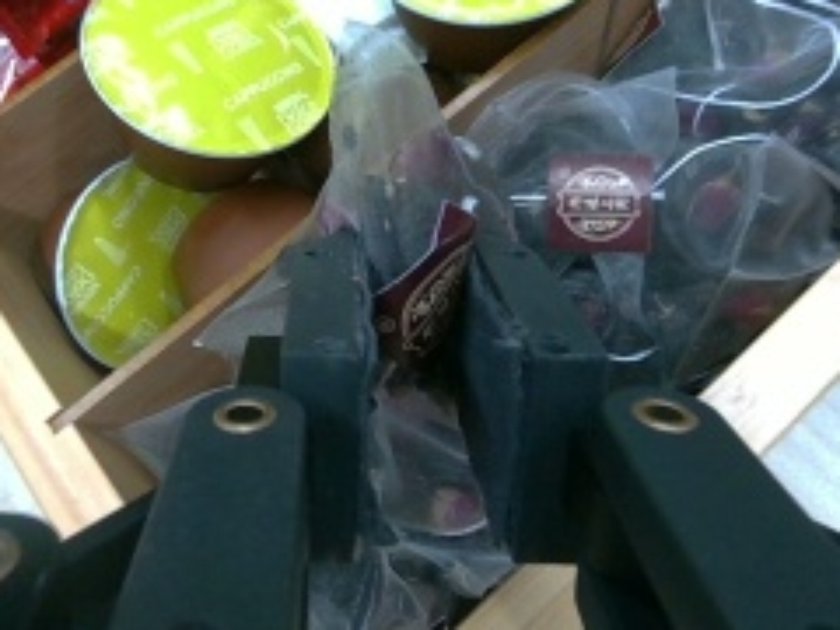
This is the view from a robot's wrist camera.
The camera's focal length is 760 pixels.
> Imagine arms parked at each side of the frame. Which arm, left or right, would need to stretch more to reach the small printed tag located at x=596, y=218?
Left
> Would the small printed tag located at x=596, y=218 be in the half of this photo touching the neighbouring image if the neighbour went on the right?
Yes
